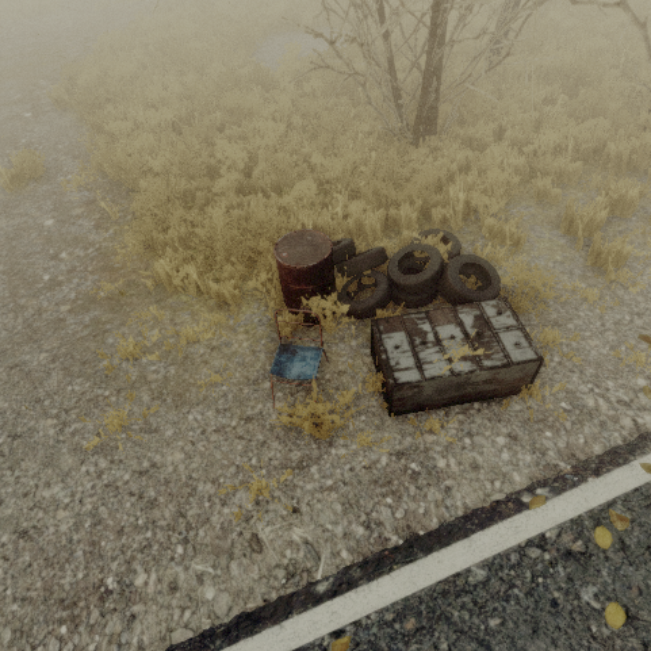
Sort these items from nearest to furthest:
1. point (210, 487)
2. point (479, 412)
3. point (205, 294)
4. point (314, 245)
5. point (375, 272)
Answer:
1. point (210, 487)
2. point (479, 412)
3. point (314, 245)
4. point (375, 272)
5. point (205, 294)

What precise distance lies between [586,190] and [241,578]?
637cm

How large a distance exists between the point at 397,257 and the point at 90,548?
12.8 ft

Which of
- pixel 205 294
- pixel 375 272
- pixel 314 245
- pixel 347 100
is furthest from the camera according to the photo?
pixel 347 100

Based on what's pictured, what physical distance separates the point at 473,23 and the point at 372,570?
12.1m

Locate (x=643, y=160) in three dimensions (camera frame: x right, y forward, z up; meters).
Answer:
(4.55, 6.23, 2.36)

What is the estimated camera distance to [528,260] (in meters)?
5.17

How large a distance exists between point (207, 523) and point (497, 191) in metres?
5.29

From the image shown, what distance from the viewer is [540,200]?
19.7ft

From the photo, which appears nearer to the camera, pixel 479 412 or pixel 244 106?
pixel 479 412

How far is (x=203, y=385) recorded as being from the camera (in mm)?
4275

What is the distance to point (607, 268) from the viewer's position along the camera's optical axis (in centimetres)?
492

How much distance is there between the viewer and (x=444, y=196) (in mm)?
5928

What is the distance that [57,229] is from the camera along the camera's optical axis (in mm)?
6744

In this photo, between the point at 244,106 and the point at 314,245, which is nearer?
the point at 314,245

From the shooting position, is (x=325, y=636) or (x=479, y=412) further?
(x=479, y=412)

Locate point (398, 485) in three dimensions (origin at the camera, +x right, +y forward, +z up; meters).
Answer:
(0.60, 3.52, -1.30)

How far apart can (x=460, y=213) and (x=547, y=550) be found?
401cm

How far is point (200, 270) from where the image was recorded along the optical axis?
203 inches

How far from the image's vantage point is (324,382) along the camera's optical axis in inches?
167

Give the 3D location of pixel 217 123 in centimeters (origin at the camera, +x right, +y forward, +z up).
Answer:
(-202, 810, 375)

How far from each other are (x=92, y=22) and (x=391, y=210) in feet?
50.8

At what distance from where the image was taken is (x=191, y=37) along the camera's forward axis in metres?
11.5
